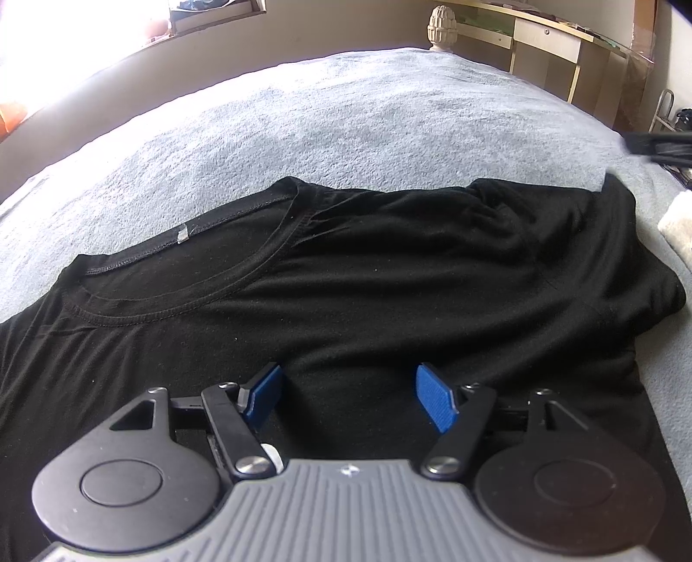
**Is the carved bedpost knob at (441, 23) less than 110 centimetres out from the lens? (yes/no)**
Yes.

**Depth order question: does the grey bed cover at (346, 129) come after the black T-shirt at (368, 311) going away from the camera? (yes/no)**
Yes.

**How far from the camera would you say the spot at pixel (455, 309) is?**
Roughly 17.3 centimetres.

**Looking at this photo, what's the depth of the spot at pixel (208, 183)?**
Roughly 26.9 centimetres.

**Need depth of the spot at pixel (462, 398) from the camera.**
Roughly 10.2 centimetres.

**Work out which of the spot at pixel (417, 426) and the spot at pixel (147, 220) is closer to the camera.**
The spot at pixel (417, 426).

